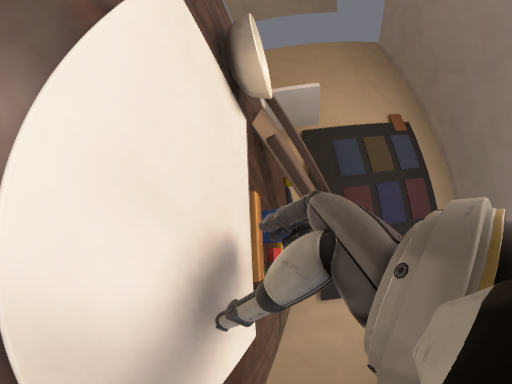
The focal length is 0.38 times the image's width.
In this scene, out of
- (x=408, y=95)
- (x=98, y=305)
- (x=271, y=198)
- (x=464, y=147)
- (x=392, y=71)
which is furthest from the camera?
(x=392, y=71)

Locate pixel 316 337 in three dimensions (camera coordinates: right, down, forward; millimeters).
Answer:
(564, 1357, 1416)

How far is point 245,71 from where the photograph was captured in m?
0.232

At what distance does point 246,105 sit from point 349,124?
1992 mm

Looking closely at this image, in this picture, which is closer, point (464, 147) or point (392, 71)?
point (464, 147)

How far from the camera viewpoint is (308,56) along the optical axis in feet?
7.905

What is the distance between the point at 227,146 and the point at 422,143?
2.492 metres

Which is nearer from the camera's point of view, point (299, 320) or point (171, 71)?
point (171, 71)

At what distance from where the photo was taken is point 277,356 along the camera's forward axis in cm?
143.1

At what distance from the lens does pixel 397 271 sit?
35mm

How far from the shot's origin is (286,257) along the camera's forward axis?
0.258 ft

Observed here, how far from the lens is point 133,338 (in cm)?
5.6

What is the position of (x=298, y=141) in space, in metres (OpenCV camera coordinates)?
(0.112, -0.133, 0.497)

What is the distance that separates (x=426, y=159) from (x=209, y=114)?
96.11 inches

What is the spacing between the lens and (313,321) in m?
1.476

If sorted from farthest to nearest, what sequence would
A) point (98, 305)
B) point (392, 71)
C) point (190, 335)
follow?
point (392, 71), point (190, 335), point (98, 305)

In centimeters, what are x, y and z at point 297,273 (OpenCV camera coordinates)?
(1.7, 3.2, 7.2)

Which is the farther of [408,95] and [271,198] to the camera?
[408,95]

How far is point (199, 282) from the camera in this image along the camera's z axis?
0.120 m

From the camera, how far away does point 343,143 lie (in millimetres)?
1821

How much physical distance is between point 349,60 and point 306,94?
5.775 feet

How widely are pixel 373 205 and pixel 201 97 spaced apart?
1847 mm

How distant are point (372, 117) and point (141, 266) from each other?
2476 mm
